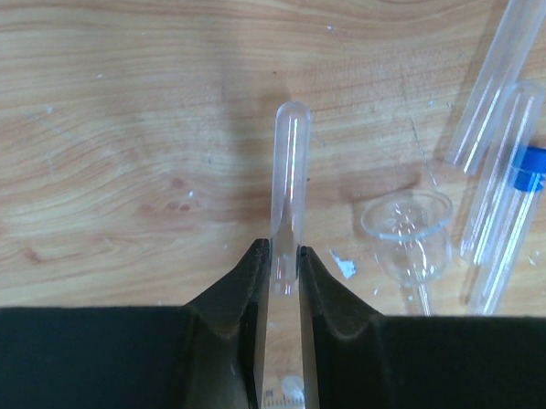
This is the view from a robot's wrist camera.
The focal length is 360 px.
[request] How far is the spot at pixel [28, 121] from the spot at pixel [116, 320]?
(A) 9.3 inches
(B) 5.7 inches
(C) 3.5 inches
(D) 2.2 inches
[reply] (B)
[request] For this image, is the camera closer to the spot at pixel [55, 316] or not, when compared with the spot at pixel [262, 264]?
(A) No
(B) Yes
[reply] (B)
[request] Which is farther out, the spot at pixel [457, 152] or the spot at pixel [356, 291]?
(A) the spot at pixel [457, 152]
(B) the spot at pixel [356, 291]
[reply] (B)
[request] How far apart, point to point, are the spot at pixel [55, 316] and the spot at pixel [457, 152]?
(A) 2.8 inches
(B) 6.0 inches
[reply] (B)
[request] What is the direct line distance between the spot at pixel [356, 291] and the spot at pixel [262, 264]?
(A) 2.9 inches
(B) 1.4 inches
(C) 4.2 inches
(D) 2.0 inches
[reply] (A)
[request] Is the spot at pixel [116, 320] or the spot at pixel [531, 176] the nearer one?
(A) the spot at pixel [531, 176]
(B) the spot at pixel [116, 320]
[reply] (B)
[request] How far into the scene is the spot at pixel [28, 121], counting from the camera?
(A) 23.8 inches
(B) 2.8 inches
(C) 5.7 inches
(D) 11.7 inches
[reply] (C)
